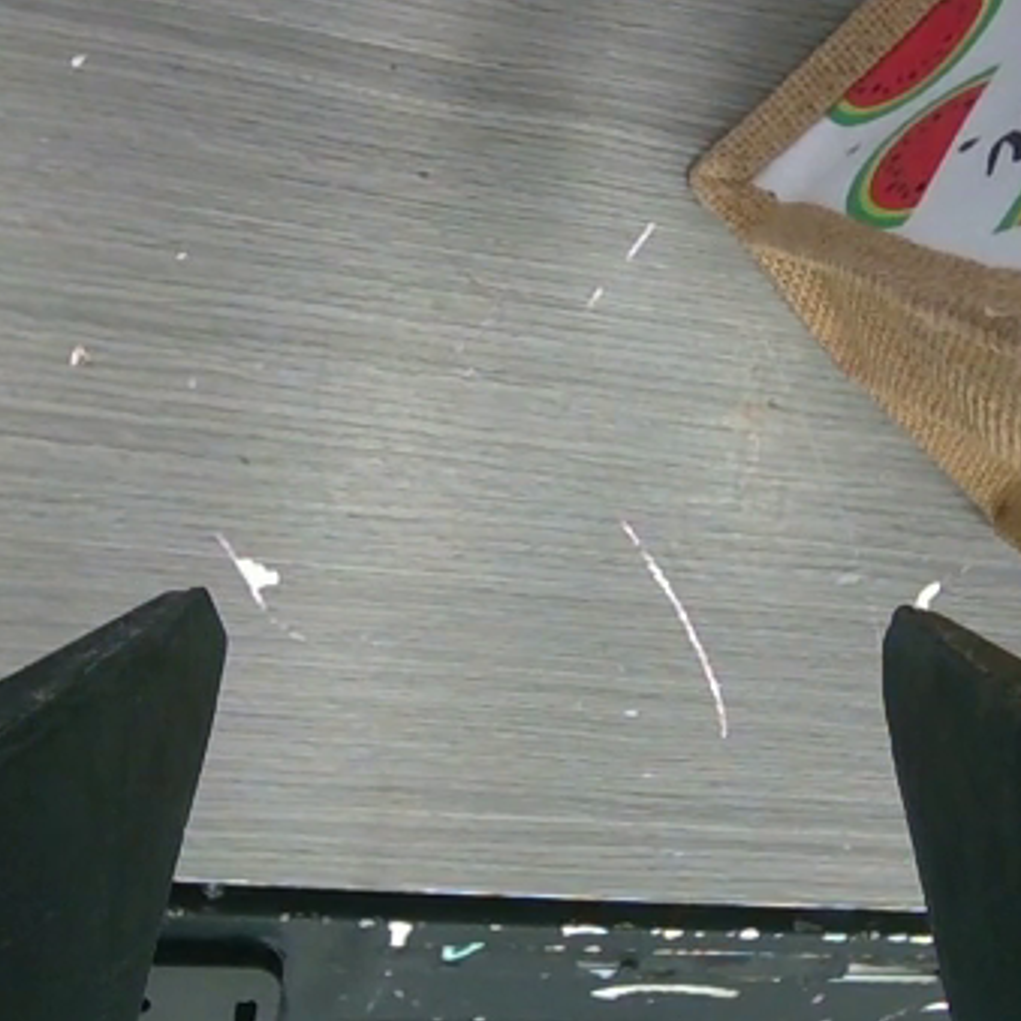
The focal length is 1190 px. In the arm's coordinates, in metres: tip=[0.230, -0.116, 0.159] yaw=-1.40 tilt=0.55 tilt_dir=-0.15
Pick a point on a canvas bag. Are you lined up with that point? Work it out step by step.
Canvas bag: at (959, 332)
Going straight down, the gripper lands at: (437, 344)
Gap right in the image ≈ 0.063 m
Gap up in the image ≈ 0.032 m
Image right, in the arm's axes = (cos(yaw), sin(yaw)) = (cos(-1.40), sin(-1.40)) = (0.170, -0.985)
Image up, in the arm's axes = (-sin(yaw), cos(yaw)) = (0.985, 0.170)
Move = gap right · image right + gap up · image up = 0.063 · (0.170, -0.985) + 0.032 · (0.985, 0.170) = (0.042, -0.057) m
Target = tip + move = (0.230, -0.116) + (0.042, -0.057) = (0.272, -0.173) m
Distance to move = √(0.042² + (-0.057)²) = 0.071 m
Lined up (within 0.02 m)? 0.071 ≥ 0.02, so no
